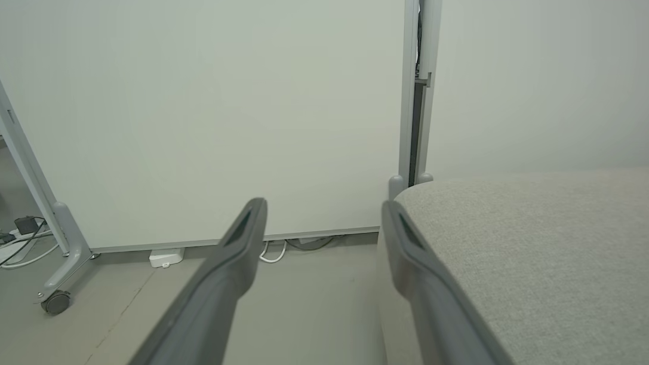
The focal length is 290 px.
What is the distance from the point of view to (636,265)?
260mm

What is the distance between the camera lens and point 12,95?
67.4 cm

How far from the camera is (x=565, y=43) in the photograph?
0.64 metres

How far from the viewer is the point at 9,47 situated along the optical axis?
2.065ft

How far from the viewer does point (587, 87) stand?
67.7 cm

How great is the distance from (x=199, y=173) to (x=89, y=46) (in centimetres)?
36.1

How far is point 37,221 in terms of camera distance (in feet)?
3.73

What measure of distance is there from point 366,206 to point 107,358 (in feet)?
2.33

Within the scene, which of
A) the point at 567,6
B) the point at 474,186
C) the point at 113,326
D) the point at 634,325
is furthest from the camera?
the point at 113,326

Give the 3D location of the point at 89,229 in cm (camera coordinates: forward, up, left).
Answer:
(83.9, -13.9, 69.2)

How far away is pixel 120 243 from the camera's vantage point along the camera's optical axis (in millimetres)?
862

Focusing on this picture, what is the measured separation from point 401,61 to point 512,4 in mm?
254

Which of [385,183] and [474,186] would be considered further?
[385,183]

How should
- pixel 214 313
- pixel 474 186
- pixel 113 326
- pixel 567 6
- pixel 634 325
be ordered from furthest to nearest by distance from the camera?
pixel 113 326
pixel 567 6
pixel 474 186
pixel 634 325
pixel 214 313

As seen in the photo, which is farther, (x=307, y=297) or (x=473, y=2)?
(x=307, y=297)

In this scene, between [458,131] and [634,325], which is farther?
[458,131]

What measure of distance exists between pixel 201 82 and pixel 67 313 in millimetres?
703

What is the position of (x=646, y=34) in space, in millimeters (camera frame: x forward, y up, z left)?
(621, 340, -737)

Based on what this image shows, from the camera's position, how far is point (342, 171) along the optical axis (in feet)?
2.54

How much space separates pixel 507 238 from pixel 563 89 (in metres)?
0.58

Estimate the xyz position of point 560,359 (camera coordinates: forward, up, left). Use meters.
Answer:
(0.202, -0.132, -0.176)

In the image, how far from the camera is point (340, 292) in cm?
73.8

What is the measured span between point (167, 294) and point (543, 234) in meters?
0.85
